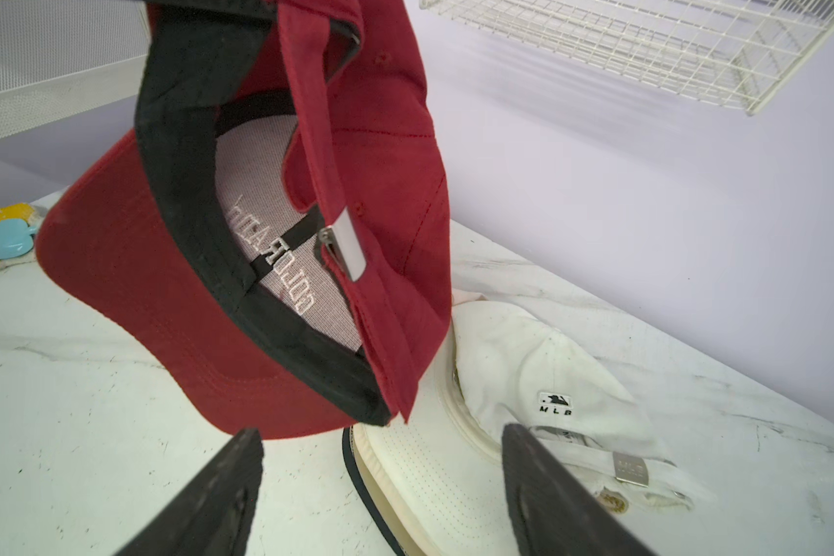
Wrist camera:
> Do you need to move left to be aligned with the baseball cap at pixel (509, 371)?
No.
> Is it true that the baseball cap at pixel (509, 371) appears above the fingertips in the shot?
Yes.
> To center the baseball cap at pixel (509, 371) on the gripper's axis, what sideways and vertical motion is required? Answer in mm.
right: 138, then down: 173
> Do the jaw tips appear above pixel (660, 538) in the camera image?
Yes.
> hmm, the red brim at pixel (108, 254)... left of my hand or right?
left
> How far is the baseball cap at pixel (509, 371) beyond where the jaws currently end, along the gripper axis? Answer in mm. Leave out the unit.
202
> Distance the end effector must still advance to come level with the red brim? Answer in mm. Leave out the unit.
64
